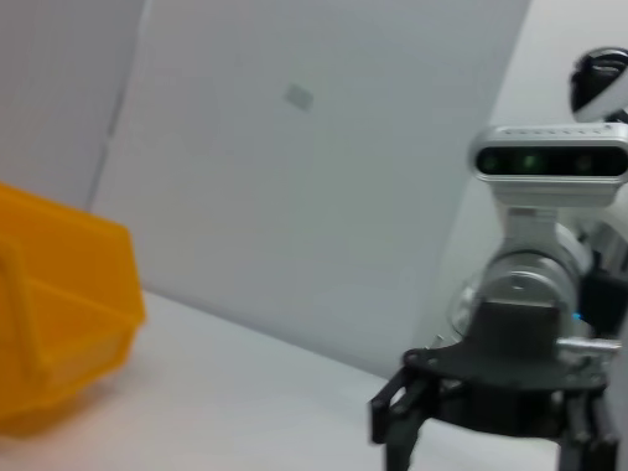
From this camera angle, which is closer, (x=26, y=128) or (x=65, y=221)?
(x=65, y=221)

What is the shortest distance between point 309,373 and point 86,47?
0.393 meters

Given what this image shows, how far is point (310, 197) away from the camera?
82.6 cm

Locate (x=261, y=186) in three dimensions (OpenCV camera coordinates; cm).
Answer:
(-5.8, -5.4, 83.4)

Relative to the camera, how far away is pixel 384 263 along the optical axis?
2.684 ft

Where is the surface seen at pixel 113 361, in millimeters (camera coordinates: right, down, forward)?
(-138, 87, 523)

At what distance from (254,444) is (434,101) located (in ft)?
1.392

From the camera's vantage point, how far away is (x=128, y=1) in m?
0.803

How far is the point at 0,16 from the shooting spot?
2.449ft

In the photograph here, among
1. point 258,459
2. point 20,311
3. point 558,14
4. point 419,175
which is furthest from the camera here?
point 558,14

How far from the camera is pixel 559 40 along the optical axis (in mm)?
2444

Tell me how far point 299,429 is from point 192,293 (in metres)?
0.302

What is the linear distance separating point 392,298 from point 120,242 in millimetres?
362

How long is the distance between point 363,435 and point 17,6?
52.4 centimetres

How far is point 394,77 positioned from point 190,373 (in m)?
0.381

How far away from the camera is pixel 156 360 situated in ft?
2.122

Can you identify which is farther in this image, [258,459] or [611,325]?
[611,325]

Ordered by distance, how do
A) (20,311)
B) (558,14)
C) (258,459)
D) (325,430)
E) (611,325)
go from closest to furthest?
(20,311)
(258,459)
(325,430)
(611,325)
(558,14)

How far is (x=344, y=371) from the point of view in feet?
2.561

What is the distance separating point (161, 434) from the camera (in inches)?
20.10

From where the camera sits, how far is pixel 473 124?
79.5 centimetres

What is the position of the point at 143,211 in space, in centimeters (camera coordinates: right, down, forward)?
(-19.5, -2.8, 85.9)

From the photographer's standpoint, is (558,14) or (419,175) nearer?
(419,175)
